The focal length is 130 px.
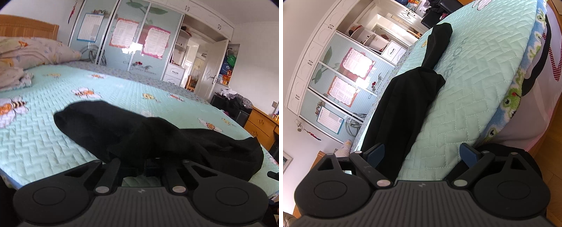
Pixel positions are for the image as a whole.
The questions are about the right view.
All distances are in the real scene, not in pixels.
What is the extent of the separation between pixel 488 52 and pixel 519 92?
0.273 ft

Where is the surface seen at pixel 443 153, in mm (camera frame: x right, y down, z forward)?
(29, 55, 175)

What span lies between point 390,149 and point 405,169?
1.86 inches

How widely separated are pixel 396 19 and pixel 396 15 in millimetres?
263

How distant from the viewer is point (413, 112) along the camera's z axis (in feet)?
0.80

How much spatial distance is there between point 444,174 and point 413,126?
0.11 metres

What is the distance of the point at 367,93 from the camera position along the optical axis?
2.59 metres

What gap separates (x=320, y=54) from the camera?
1.95 metres

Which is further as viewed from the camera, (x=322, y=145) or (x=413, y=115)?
(x=322, y=145)

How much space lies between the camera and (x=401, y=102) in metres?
0.24

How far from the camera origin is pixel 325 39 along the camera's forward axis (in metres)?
1.88

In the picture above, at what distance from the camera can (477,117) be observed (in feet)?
0.53

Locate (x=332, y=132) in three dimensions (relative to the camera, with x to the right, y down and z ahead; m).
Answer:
(-2.106, 0.437, 2.547)

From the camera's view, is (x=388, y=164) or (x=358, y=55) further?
(x=358, y=55)

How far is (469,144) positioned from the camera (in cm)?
15.7

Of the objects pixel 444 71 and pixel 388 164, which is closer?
pixel 388 164

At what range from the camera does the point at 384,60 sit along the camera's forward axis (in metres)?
2.47
